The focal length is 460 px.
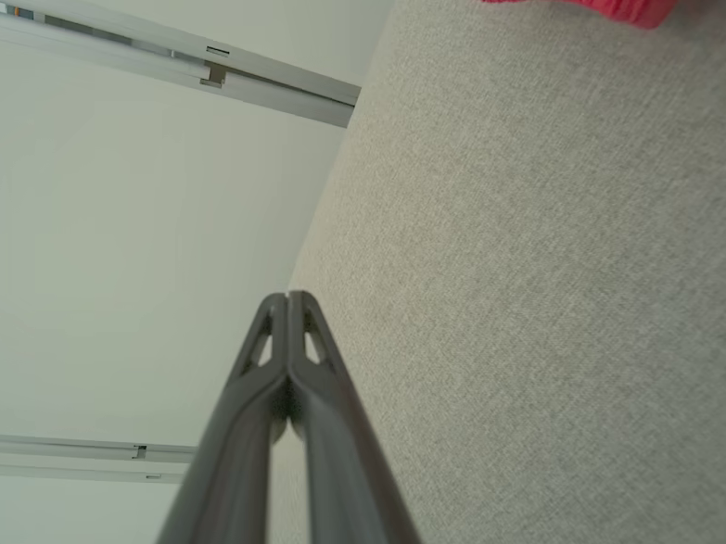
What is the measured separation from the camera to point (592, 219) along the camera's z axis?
0.614ft

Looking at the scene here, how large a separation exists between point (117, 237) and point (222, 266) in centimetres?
21.2

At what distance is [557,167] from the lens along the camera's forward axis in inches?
8.00

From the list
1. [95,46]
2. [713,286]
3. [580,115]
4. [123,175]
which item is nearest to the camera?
[713,286]

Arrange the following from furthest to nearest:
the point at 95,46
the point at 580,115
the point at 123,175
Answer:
the point at 123,175, the point at 95,46, the point at 580,115

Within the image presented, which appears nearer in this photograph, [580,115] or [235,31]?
[580,115]

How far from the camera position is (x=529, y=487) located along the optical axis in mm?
194

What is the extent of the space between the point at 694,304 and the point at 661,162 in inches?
1.87

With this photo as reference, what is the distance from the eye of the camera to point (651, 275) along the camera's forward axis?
16.7 centimetres

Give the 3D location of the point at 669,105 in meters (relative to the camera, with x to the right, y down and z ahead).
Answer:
(0.100, -0.055, 0.169)

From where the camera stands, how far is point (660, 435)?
159mm

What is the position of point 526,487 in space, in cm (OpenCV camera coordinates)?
(6.4, 8.5, 19.6)

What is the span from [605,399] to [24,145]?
82.5 cm

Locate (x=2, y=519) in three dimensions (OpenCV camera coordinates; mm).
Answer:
(-798, 561, 880)

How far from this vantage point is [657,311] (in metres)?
0.164

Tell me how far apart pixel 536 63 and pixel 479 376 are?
0.472 ft

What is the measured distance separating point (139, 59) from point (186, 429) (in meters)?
0.906

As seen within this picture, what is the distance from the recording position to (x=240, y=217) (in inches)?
33.32

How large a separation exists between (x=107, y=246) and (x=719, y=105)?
2.842 feet

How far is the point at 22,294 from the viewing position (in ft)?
2.583

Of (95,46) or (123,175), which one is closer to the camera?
(95,46)

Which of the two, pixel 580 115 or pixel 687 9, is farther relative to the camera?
pixel 580 115

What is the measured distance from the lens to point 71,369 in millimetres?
926
